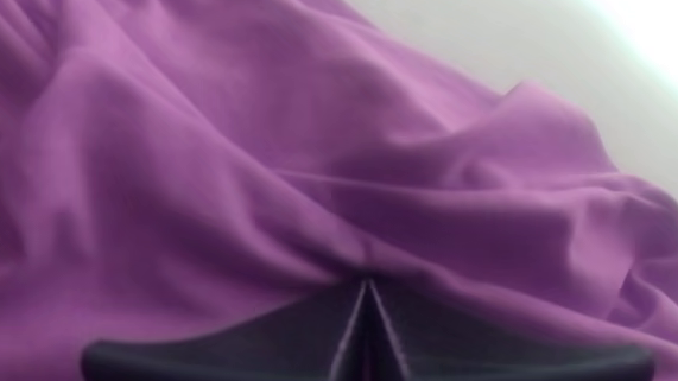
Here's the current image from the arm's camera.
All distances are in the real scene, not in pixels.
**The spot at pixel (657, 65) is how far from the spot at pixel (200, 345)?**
My estimate is 289 millimetres.

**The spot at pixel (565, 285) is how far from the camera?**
Estimated at 93 millimetres.

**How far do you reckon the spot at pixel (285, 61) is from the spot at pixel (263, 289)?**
I get 66 millimetres.

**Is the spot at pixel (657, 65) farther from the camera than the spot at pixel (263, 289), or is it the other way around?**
The more distant is the spot at pixel (657, 65).

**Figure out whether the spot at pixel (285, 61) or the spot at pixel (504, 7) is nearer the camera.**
The spot at pixel (285, 61) is nearer.

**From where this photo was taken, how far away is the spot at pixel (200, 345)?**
Its depth is about 51 millimetres.

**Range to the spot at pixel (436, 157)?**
Approximately 103 millimetres.

